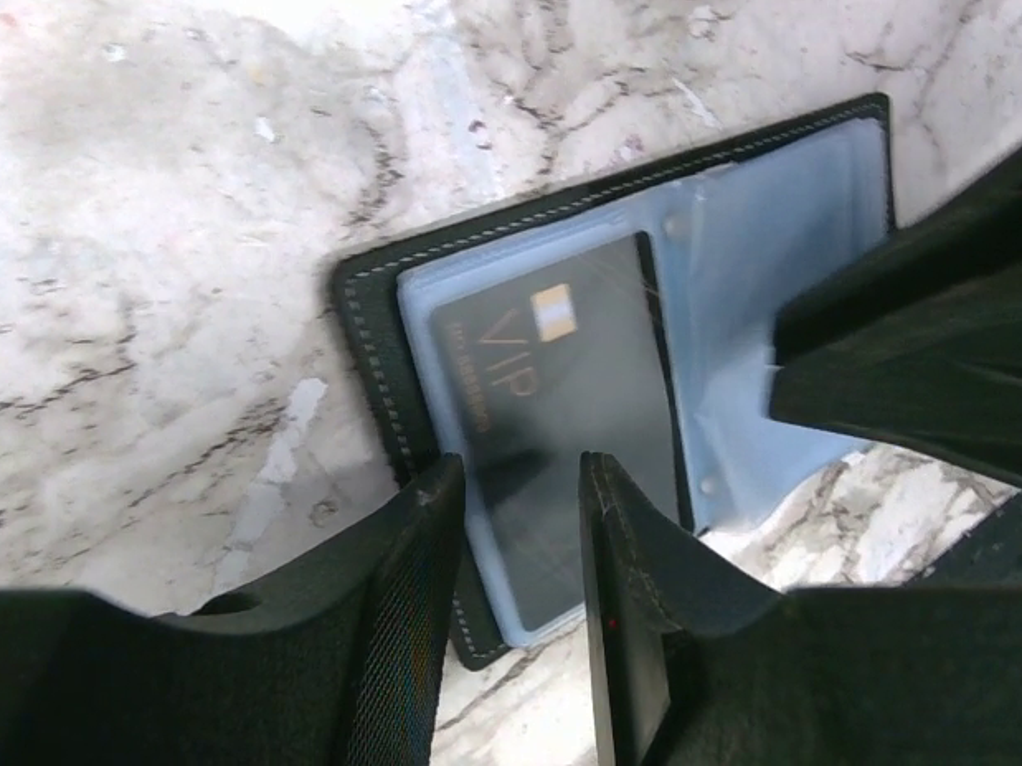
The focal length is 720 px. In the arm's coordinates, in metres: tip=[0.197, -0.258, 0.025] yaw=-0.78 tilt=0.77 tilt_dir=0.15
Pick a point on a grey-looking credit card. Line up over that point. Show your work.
Grey-looking credit card: pixel (552, 354)
Spot straight below the gripper: (506, 456)
Offset right in the picture ~ 0.011 m
Offset up in the picture ~ 0.021 m
Picture right, in the arm's axes = (cos(yaw), sin(yaw)) = (cos(-0.78), sin(-0.78)) = (0.711, -0.703)
Picture up, in the arm's axes = (-sin(yaw), cos(yaw)) = (0.703, 0.711)
Move = offset right * picture right + offset up * picture up = 0.011 * (0.711, -0.703) + 0.021 * (0.703, 0.711) = (0.023, 0.007) m
New position = tip + move = (0.197, -0.258) + (0.023, 0.007) = (0.220, -0.251) m
Distance to move = sqrt(0.023**2 + 0.007**2) = 0.024 m
Lined up to begin with (within 0.02 m)? 0.024 >= 0.02, so no
